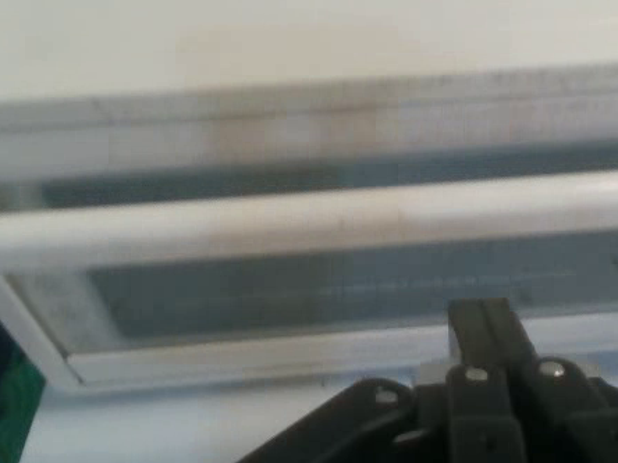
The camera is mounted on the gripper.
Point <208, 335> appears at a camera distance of 52 centimeters.
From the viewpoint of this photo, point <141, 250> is 32 centimeters away.
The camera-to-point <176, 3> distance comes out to 35 centimeters.
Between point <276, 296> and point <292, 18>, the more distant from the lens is point <276, 296>.
